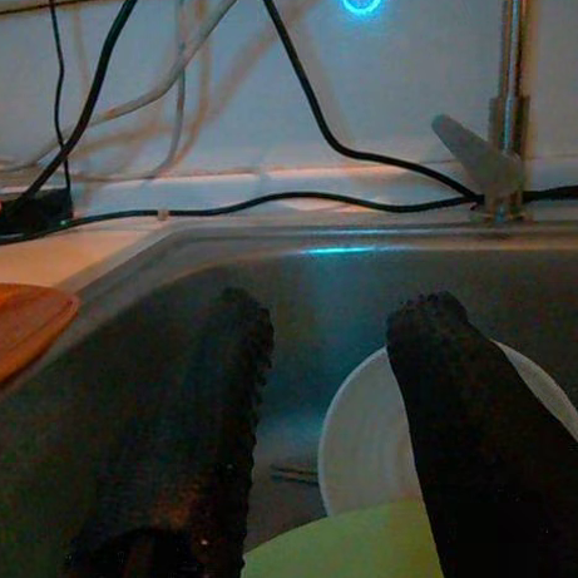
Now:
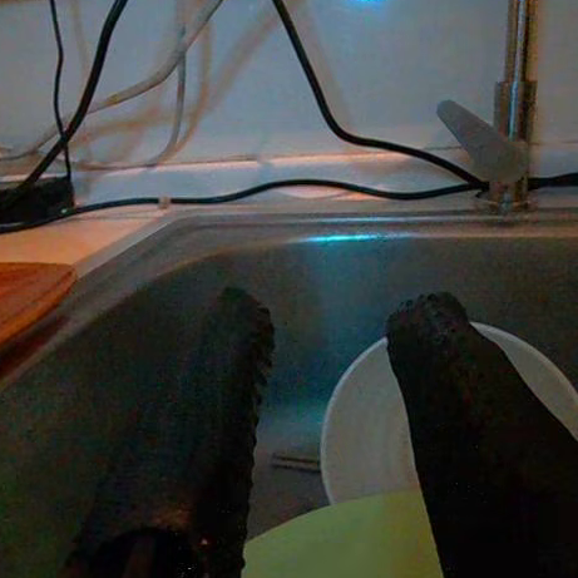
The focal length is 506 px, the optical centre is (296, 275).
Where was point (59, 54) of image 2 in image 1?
[60, 68]
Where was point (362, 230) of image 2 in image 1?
[361, 242]
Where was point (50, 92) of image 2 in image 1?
[51, 105]
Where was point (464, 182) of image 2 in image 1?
[460, 195]
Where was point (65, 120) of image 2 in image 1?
[66, 133]
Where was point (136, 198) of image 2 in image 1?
[135, 210]
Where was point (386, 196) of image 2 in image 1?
[383, 208]
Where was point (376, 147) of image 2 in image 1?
[373, 160]
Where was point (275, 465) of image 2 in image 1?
[273, 476]
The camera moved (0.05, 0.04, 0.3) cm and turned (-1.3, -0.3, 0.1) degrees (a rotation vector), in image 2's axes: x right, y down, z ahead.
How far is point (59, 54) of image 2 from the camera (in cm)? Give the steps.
Match in image 1: (60, 68)
Lens distortion: small
With the camera's turn undone = (60, 68) rotated by (1.3, 0.3, -0.1) degrees = (61, 55)
Parallax in x = 61 - 59 = 2 px, too small to triangulate
Depth ≈ 45.6 cm
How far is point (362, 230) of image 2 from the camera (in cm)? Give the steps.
Match in image 1: (361, 242)
Lens distortion: small
With the camera's turn undone = (361, 242) rotated by (1.3, 0.3, -0.1) degrees = (364, 230)
Parallax in x = 364 - 362 = 2 px, too small to triangulate
Depth ≈ 37.2 cm
